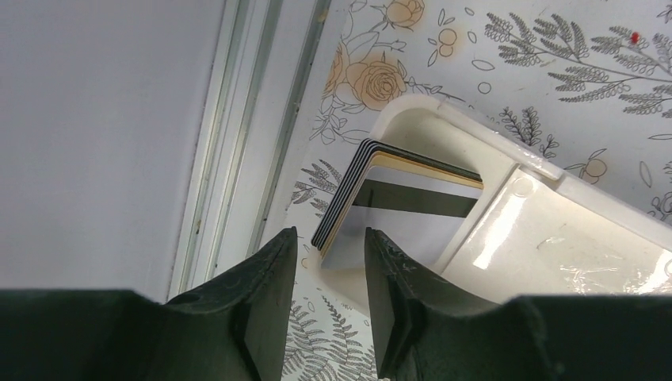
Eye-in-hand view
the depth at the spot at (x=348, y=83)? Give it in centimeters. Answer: 19.4 cm
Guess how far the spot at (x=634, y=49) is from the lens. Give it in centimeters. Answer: 15.5 cm
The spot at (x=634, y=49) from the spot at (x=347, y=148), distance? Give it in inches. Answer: 5.7 in
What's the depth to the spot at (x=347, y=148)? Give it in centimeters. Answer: 20.4 cm
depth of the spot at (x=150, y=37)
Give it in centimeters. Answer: 19.9 cm
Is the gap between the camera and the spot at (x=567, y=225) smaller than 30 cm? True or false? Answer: true
